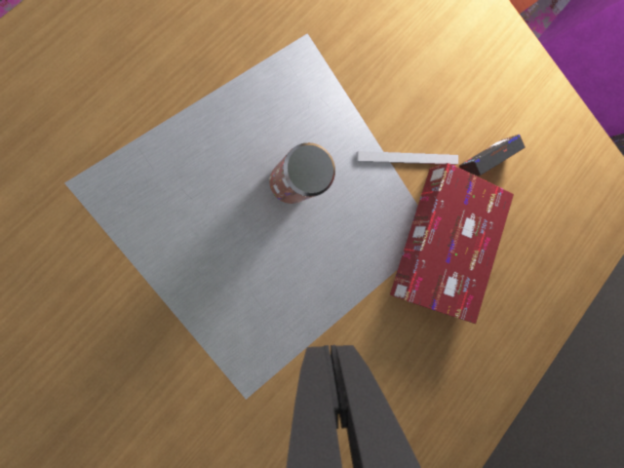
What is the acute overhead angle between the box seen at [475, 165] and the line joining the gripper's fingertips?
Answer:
approximately 27 degrees
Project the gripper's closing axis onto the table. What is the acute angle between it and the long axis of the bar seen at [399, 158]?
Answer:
approximately 1 degree
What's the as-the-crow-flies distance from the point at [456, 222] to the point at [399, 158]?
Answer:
approximately 0.141 metres
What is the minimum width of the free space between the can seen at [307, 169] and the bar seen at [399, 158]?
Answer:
approximately 0.084 metres
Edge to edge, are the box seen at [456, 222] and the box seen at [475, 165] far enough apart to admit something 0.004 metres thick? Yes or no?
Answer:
yes
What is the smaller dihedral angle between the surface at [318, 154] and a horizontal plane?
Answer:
approximately 1 degree
